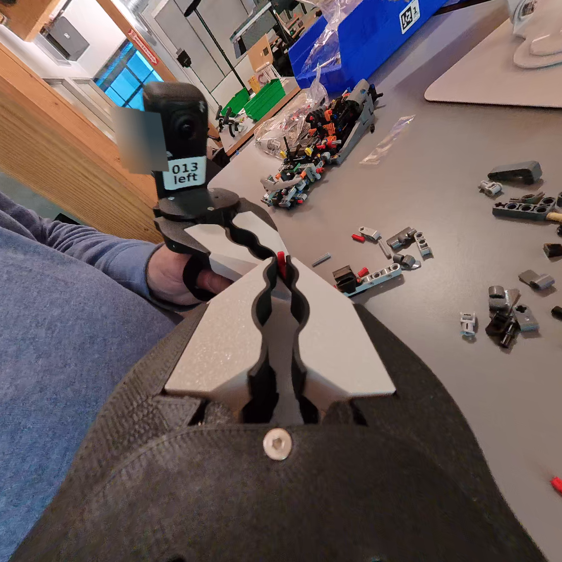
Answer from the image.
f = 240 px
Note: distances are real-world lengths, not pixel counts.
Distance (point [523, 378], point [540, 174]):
16 cm
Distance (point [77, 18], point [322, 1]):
630 cm
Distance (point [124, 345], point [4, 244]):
14 cm
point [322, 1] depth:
41 cm
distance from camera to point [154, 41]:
466 cm
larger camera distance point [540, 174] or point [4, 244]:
Point [4, 244]
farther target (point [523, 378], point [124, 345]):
Point [124, 345]
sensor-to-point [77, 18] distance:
394 cm
